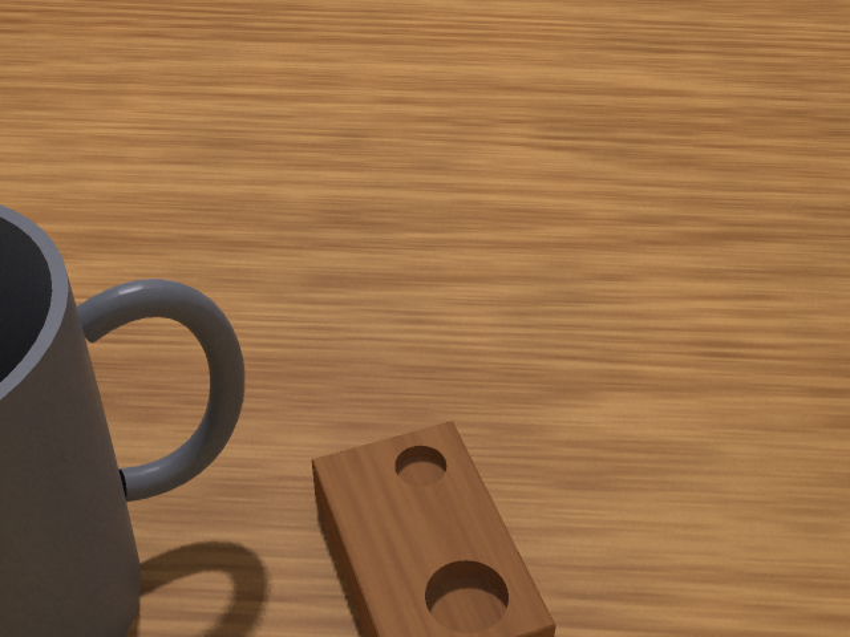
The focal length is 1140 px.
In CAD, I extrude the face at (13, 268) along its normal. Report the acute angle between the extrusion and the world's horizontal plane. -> 0°
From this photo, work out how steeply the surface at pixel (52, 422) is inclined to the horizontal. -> 90°
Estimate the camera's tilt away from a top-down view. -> 46°
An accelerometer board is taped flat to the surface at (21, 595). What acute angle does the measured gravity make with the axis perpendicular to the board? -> 89°
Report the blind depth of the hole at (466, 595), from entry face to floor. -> 0.8 centimetres
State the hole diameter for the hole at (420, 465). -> 1.6 centimetres
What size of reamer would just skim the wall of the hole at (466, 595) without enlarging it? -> 2.3 centimetres
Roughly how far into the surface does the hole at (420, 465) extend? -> 0.5 centimetres
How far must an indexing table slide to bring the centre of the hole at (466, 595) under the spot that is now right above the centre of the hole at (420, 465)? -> 4.8 centimetres
